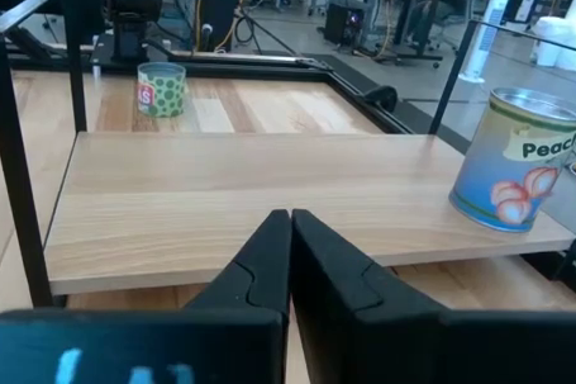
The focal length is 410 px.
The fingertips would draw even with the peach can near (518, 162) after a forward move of 0.19 m.
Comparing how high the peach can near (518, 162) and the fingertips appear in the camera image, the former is higher.
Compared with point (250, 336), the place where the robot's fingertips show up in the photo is higher.
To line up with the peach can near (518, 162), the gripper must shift right.
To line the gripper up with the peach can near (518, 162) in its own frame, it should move 0.19 m to the right and 0.05 m down.
